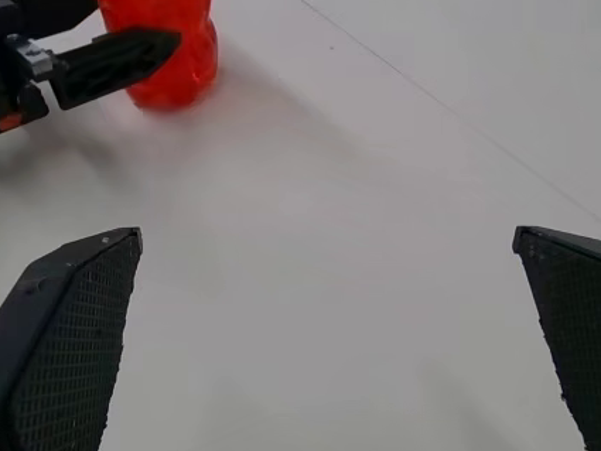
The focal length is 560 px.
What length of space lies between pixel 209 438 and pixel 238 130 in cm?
18.1

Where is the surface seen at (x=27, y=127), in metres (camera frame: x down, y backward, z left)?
(-0.058, -0.321, 0.162)

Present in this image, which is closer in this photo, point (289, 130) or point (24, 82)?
point (24, 82)

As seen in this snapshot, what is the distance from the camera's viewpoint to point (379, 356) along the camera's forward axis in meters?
0.238

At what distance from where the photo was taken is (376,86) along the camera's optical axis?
14.23 inches

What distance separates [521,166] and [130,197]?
0.710 feet

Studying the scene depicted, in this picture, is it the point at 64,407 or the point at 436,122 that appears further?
the point at 436,122

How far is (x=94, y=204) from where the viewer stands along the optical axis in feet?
0.948

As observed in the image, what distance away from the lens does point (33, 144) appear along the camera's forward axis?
1.025 feet

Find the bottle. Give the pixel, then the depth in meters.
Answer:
[153, 9], 0.280 meters

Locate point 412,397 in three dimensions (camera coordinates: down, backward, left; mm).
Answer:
(67, -225, -44)

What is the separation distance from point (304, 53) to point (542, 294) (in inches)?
12.50

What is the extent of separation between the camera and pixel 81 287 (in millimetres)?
75

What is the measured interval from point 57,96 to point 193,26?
0.087 metres

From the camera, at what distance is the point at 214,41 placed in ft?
1.080

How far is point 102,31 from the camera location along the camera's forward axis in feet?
1.248

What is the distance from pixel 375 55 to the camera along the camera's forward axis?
0.385m
